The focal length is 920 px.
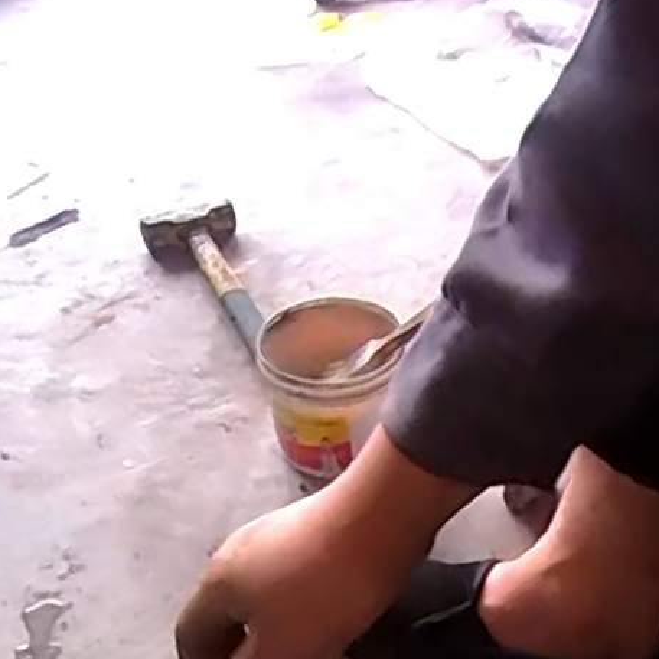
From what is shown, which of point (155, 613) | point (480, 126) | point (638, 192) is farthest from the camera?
point (480, 126)

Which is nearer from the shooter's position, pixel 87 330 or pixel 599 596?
pixel 599 596

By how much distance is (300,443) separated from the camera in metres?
0.775

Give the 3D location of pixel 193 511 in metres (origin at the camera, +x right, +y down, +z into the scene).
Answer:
(-0.113, 0.152, 0.761)

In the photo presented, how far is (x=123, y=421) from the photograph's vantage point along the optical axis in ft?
2.826

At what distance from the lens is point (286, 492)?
0.778 m

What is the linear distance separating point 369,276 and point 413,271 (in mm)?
50

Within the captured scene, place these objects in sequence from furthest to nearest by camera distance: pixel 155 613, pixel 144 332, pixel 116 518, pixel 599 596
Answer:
1. pixel 144 332
2. pixel 116 518
3. pixel 155 613
4. pixel 599 596

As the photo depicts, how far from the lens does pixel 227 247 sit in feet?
3.659

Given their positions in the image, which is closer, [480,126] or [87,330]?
[87,330]

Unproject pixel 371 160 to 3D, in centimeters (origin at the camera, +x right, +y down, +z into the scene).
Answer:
(6.0, -24.0, 132.2)

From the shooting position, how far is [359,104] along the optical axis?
1471 mm

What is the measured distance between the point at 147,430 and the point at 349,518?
1.658 ft

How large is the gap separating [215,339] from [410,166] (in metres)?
0.470

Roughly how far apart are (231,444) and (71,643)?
23.0cm

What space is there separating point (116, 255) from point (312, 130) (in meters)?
0.424

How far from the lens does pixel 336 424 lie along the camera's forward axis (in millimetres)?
742

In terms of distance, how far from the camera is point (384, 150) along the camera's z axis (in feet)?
4.433

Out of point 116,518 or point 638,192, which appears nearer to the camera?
point 638,192

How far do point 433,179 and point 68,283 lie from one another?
49.7cm

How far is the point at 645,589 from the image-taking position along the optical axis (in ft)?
1.712

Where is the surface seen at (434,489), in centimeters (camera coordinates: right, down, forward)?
(4.4, 6.6, 37.7)

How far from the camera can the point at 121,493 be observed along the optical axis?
2.587 feet
